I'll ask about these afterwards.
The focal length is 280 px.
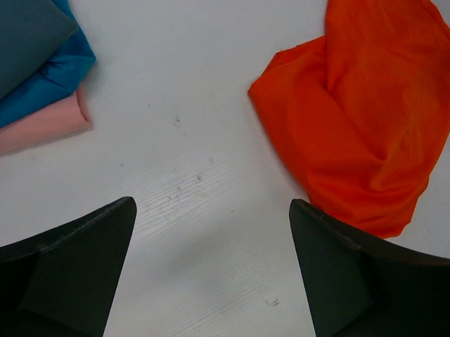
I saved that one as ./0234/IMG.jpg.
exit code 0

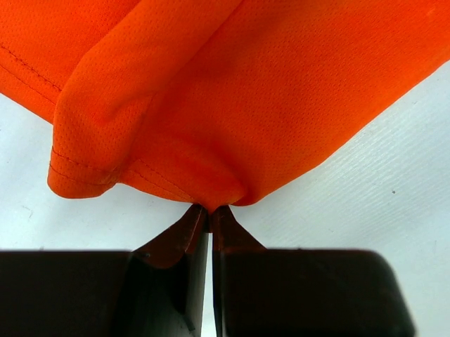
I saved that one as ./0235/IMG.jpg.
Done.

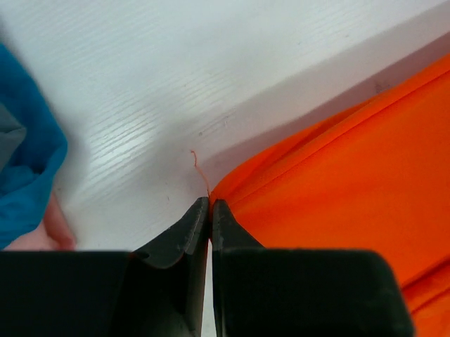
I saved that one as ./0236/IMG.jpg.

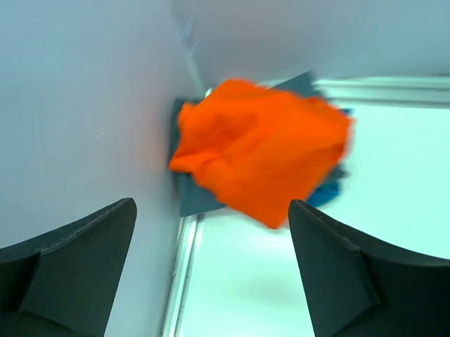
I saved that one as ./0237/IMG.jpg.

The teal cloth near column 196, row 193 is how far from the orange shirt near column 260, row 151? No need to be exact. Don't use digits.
fourteen centimetres
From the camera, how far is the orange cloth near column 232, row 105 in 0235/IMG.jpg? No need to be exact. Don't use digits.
twelve centimetres
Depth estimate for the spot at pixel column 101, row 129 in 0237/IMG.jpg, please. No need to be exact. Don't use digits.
thirty-one centimetres
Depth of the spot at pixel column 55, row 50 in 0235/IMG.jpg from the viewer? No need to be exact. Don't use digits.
eleven centimetres
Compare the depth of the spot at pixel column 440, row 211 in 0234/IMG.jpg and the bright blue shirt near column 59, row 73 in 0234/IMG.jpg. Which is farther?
the spot at pixel column 440, row 211 in 0234/IMG.jpg
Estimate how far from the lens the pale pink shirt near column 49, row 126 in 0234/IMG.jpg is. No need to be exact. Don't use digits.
thirty-three centimetres
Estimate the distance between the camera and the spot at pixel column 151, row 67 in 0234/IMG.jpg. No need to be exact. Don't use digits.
thirty-eight centimetres
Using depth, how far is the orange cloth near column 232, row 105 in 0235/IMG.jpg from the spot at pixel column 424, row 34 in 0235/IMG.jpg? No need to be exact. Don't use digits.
eight centimetres
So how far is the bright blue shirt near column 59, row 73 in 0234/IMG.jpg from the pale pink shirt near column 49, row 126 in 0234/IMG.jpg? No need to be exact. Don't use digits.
six centimetres
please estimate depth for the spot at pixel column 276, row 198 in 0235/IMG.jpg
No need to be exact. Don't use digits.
fifteen centimetres
